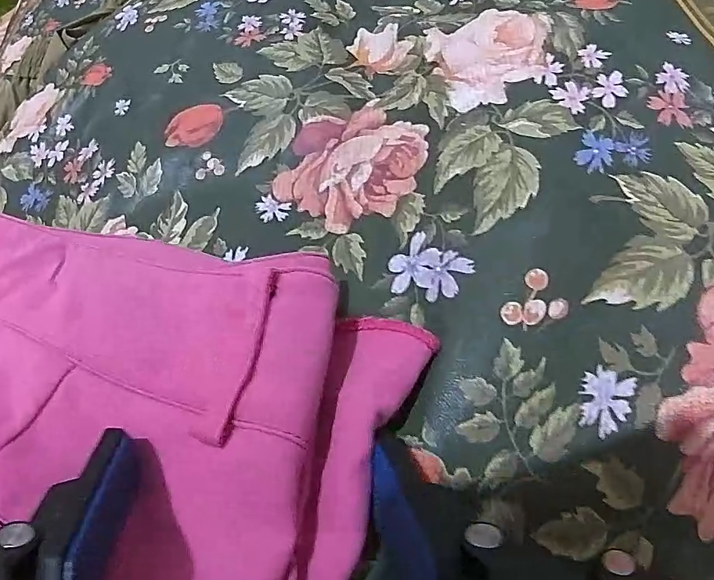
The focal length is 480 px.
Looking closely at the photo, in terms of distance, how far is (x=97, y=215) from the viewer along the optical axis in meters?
0.196

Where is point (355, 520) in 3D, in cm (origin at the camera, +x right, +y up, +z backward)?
(0.1, -5.2, -10.2)

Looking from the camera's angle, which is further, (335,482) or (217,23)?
(217,23)

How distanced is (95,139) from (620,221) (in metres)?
0.233

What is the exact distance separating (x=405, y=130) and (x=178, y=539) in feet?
0.525

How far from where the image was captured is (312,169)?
0.615 ft

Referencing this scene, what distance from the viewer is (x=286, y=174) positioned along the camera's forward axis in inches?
7.44

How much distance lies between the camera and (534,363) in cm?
11.7

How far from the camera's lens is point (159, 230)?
7.28 inches

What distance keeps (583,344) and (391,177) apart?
93mm

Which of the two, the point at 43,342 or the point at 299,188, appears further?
the point at 299,188

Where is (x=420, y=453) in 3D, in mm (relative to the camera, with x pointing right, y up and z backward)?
(17, -41, -117)

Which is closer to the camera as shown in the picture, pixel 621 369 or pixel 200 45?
pixel 621 369

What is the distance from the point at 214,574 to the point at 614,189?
0.146 metres

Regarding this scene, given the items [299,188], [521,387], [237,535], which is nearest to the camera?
[237,535]

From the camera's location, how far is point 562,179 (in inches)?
5.49

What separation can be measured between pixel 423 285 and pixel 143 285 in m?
0.085

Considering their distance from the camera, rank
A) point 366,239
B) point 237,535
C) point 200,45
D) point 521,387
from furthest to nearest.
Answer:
point 200,45 > point 366,239 > point 521,387 > point 237,535

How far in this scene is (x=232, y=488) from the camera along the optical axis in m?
0.101

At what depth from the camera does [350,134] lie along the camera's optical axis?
19.2cm

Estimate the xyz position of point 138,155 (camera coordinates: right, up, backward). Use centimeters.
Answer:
(-9.8, 6.5, -20.3)

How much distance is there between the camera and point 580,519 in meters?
0.093
